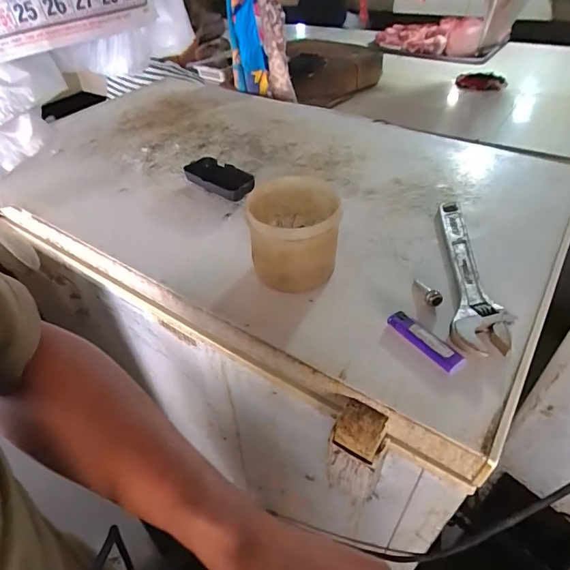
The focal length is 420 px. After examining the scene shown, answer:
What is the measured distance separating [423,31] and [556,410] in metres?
2.05

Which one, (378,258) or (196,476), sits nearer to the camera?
(196,476)

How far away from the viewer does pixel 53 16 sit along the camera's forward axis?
0.36 metres

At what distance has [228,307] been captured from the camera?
17.54 inches

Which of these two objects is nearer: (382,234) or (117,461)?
(117,461)

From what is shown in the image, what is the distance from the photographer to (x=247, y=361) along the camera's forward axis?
1.487ft

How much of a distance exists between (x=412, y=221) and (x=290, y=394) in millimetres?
270

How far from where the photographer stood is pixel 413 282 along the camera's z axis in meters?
0.45

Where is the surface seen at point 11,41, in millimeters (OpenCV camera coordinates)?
(-235, -210, 359)

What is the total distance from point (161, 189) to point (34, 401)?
0.40m

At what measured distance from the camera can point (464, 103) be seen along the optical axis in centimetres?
187.1

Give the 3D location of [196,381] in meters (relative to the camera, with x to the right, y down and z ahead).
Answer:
(-0.124, 0.135, 0.583)

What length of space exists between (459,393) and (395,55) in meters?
2.26

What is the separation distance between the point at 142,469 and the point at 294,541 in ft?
0.35

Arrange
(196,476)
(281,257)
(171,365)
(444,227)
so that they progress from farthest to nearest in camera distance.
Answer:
(171,365), (444,227), (281,257), (196,476)

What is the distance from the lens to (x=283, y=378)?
1.422ft

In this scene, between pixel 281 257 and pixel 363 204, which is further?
pixel 363 204

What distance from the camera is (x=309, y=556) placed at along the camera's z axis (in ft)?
0.73

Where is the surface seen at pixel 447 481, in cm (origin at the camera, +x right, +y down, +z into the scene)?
(14.4, 17.3, 36.8)

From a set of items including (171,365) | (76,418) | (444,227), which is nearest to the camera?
(76,418)

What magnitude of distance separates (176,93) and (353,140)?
1.480 ft

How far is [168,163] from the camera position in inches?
26.94

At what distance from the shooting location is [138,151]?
2.340ft
